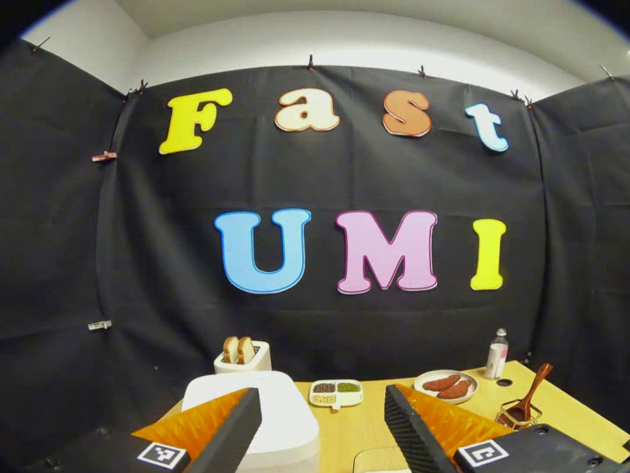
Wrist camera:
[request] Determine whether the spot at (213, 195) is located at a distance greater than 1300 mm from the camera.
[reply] Nope
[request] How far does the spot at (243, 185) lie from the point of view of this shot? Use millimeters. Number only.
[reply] 931
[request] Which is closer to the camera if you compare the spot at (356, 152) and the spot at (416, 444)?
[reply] spot at (416, 444)
